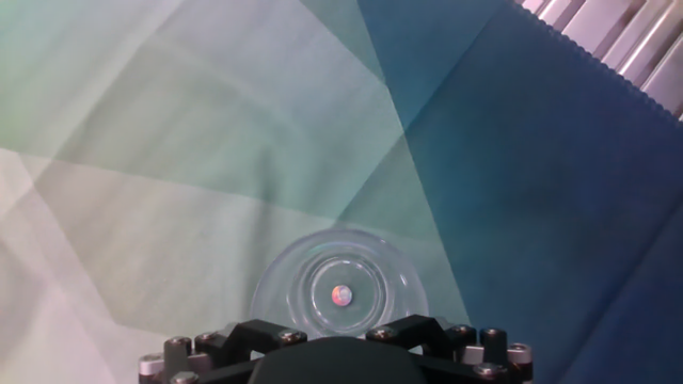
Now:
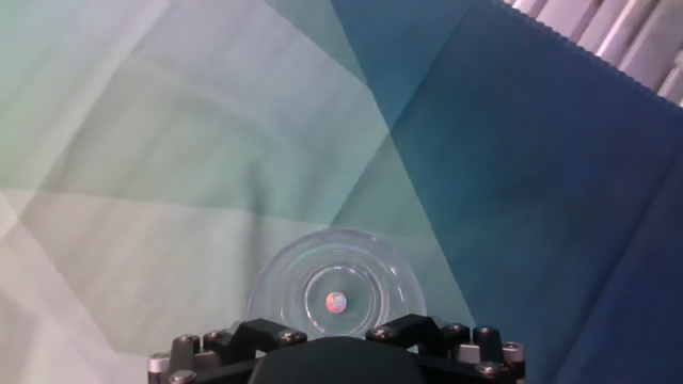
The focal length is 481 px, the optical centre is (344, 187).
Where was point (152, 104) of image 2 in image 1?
[171, 84]
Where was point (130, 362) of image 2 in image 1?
[130, 335]
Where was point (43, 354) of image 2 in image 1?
[45, 319]
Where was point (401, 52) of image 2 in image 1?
[423, 54]
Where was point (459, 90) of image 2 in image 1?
[477, 96]
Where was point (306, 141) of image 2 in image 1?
[320, 134]
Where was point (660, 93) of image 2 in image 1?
[680, 117]
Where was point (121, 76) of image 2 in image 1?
[144, 54]
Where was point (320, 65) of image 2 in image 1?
[341, 60]
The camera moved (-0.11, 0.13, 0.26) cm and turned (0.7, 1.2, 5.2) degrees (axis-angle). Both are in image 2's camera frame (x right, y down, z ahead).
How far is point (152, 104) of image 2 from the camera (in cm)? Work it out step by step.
Same point in image 1: (171, 84)
Lens distortion: small
Without the rotation = (171, 84) rotated by (-0.7, -1.2, -5.2) degrees = (152, 106)
Shift in y = 106 − 104 = 2 px, too small to triangulate
Estimated depth ≈ 41.4 cm
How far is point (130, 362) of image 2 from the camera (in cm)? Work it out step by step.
Same point in image 1: (130, 335)
Lens distortion: small
Without the rotation = (130, 335) rotated by (-0.7, -1.2, -5.2) degrees = (132, 362)
Shift in x = 132 − 130 = 2 px, too small to triangulate
Estimated depth ≈ 39.2 cm
